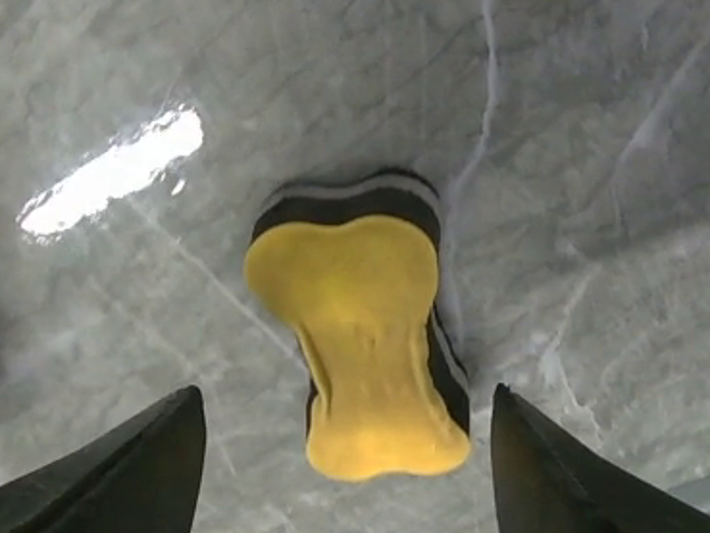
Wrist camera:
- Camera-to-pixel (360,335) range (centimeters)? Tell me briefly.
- Pixel (360,335) is at a depth of 14.6 cm.
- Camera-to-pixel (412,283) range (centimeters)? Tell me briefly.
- Pixel (412,283) is at a depth of 13.6 cm.
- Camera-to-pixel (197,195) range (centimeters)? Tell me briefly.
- Pixel (197,195) is at a depth of 15.5 cm.
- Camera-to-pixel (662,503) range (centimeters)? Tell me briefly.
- Pixel (662,503) is at a depth of 9.0 cm.
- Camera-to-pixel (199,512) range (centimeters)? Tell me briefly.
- Pixel (199,512) is at a depth of 21.7 cm.
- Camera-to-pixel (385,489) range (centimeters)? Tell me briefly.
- Pixel (385,489) is at a depth of 20.9 cm.
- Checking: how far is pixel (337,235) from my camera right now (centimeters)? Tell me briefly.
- The distance between the lens and pixel (337,235) is 13.6 cm.
